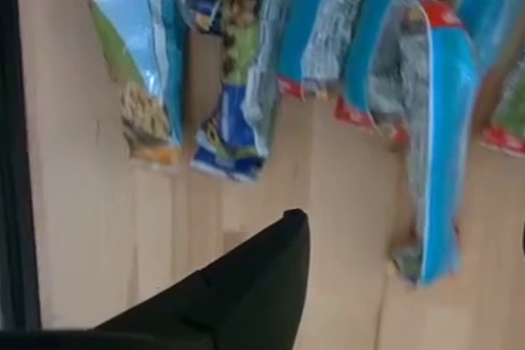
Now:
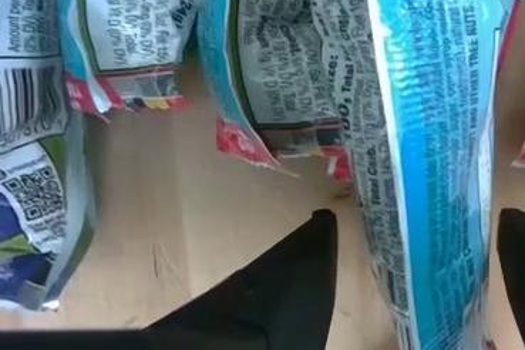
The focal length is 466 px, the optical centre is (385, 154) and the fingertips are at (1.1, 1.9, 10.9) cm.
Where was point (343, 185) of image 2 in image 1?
[398, 144]
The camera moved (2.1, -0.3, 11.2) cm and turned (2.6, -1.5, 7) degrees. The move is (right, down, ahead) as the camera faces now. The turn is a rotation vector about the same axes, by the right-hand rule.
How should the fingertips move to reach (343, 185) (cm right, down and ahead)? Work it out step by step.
Same point in image 1: (398, 144)
Lens distortion: small
Corrected for the turn = (398, 144) rotated by (-2.6, 1.5, -7) degrees = (410, 163)
Disparity in x = 410 - 343 = 67 px
Pixels from centre = 410 - 385 = 25 px
Depth = (focal length * move right - pixels from centre * move ahead) / disparity = (466 * 2.1 - 25 * 11.2) / 67 = (978.6 - 280) / 67 = 698.6 / 67 = 10.4 cm
Right of the camera = (x - centre x) * depth / focal length = (343 - 385) * 10.4 / 466 = -0.9 cm
Down from the camera = (y - centre y) * depth / focal length = (185 - 154) * 10.4 / 466 = 0.7 cm
Offset = (right, down, depth) - fingertips = (-0.9, 0.7, 10.4) - (1.1, 1.9, 10.9) = (-2.0, -1.2, -0.5) cm
Would closing now pinch that exact spot? maybe
